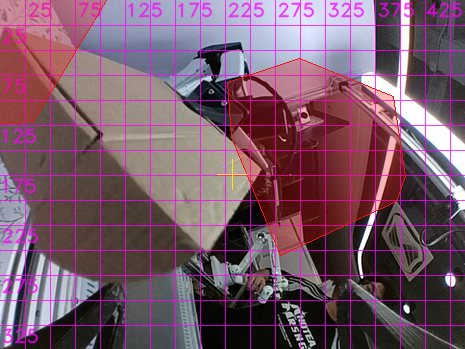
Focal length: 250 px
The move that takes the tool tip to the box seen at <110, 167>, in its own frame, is 1.2 in to the left, 2.5 in up and 0.4 in back.
